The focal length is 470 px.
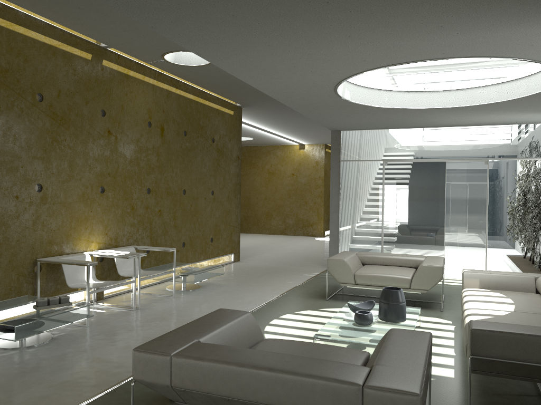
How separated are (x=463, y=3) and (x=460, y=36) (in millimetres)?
665

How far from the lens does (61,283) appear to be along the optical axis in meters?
5.50

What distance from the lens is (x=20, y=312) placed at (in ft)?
14.0

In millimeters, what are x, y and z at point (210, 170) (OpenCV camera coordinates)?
(-1128, -611, 8813)

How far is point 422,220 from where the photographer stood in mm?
8459

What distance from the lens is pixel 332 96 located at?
19.9 feet

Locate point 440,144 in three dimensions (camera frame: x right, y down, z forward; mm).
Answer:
(3045, -1034, 8373)

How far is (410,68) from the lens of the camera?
18.6 feet

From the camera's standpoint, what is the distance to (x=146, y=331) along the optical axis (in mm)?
4749

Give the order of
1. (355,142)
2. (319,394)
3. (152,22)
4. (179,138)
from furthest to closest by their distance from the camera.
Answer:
(355,142)
(179,138)
(152,22)
(319,394)

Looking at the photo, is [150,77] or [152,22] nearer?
[152,22]

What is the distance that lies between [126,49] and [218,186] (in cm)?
352

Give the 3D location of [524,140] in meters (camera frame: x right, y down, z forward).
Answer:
(4.28, -1.05, 7.89)

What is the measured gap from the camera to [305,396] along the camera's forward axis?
2.13 m

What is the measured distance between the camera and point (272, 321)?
5.21 m

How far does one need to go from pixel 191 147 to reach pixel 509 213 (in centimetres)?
665

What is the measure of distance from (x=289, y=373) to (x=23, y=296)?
3.88m

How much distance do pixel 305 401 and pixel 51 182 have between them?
431 cm

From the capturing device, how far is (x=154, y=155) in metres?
7.15

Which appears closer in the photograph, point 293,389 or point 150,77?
point 293,389

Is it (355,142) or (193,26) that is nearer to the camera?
(193,26)

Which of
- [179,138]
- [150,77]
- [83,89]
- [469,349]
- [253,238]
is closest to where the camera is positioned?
[469,349]

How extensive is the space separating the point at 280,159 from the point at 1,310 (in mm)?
13341
